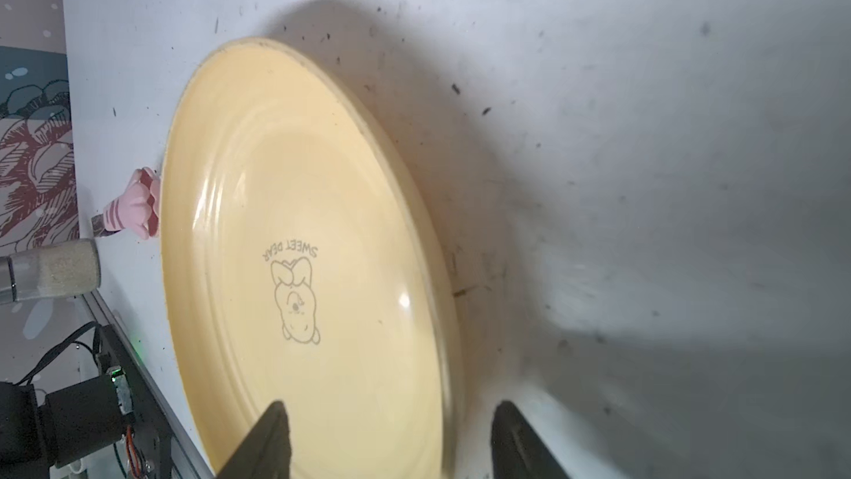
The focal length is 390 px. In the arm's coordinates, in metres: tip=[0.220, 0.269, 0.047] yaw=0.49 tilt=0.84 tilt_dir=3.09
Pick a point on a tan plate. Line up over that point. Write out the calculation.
Tan plate: at (311, 311)
Where the gripper would land: (467, 367)
Offset right in the image: about -0.071 m
Offset up in the image: about 0.003 m
Image right, in the arm's axes = (cos(yaw), sin(yaw)) = (cos(0.49), sin(0.49)) = (0.882, 0.471)
Image up, in the arm's axes = (-sin(yaw), cos(yaw)) = (-0.471, 0.882)
Move = offset right * image right + offset up * image up = -0.071 * (0.882, 0.471) + 0.003 * (-0.471, 0.882) = (-0.064, -0.031) m
Target = tip + move = (0.220, 0.269) + (-0.064, -0.031) = (0.156, 0.238) m
Length of the move = sqrt((-0.064)^2 + (-0.031)^2) = 0.071 m
Already lined up (within 0.02 m)? 0.071 >= 0.02, so no
